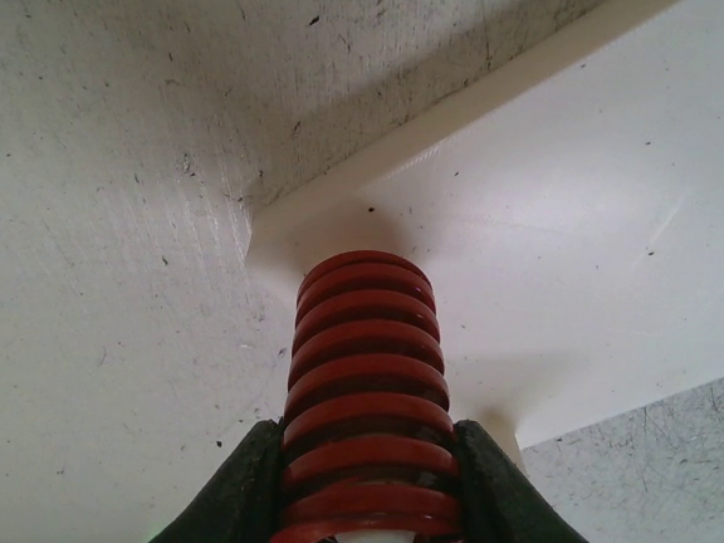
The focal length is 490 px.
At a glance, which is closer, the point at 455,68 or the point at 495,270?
the point at 455,68

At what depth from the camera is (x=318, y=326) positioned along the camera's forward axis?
9.2cm

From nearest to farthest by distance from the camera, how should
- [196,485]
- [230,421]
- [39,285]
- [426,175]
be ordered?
1. [426,175]
2. [39,285]
3. [230,421]
4. [196,485]

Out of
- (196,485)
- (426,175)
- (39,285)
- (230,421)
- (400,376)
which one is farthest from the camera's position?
(196,485)

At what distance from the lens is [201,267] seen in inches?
5.10

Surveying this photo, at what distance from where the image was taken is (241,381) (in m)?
0.160

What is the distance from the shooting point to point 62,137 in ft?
0.348

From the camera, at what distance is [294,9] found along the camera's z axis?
9.1 centimetres

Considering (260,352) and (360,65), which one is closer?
(360,65)

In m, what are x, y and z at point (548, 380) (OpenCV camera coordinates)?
(0.057, 0.033, 0.149)

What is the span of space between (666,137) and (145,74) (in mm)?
105

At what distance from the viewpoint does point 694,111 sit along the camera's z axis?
93mm

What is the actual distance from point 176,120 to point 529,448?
0.581 ft

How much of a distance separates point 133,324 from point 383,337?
0.089 metres

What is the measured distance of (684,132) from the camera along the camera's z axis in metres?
0.096

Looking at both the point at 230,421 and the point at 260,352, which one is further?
the point at 230,421

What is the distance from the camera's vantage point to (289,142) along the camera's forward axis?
0.108 m

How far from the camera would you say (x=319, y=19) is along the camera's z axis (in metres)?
0.093

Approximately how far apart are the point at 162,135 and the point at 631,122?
0.097 meters

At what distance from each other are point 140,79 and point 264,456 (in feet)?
0.252

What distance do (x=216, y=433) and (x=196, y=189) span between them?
0.102 meters

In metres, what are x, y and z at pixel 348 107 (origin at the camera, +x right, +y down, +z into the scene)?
(-0.003, -0.035, 0.104)

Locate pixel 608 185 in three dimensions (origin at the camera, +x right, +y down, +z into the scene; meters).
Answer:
(0.053, -0.018, 0.104)
